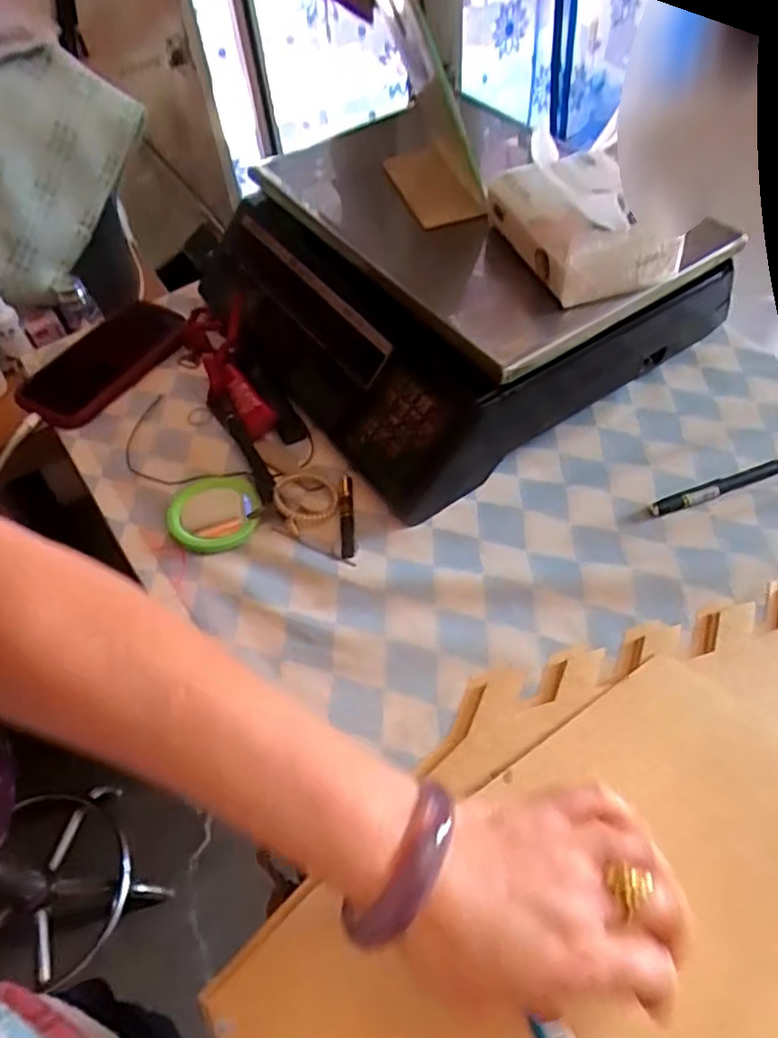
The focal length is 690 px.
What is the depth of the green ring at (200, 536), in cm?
50.4
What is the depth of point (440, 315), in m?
0.52
